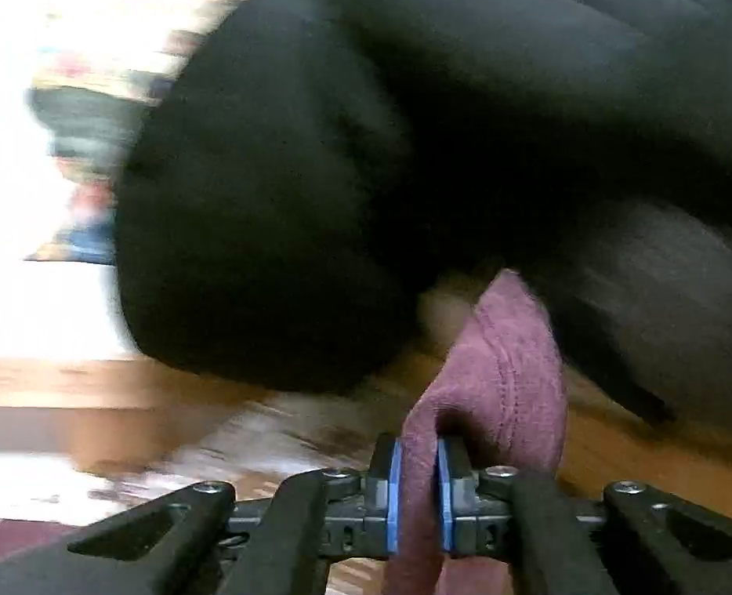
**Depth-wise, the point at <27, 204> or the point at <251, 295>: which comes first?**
the point at <251, 295>

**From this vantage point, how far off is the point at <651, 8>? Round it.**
about 17cm

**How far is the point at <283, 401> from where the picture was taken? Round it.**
about 48cm

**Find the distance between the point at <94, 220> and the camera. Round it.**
about 57cm

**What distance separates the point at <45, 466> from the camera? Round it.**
about 52cm

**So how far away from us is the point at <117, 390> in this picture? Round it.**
about 52cm

